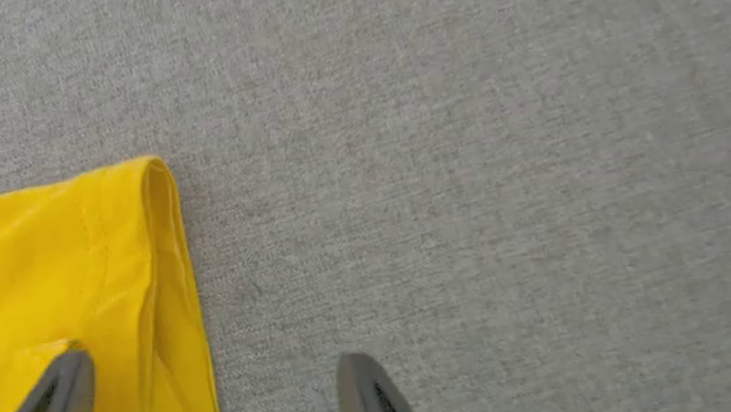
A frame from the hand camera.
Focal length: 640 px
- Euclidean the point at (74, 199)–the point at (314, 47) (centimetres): 7.5
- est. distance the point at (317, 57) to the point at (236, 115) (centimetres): 2.6
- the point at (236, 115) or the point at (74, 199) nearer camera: point at (74, 199)
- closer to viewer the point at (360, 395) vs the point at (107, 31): point at (360, 395)
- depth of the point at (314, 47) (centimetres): 17.9
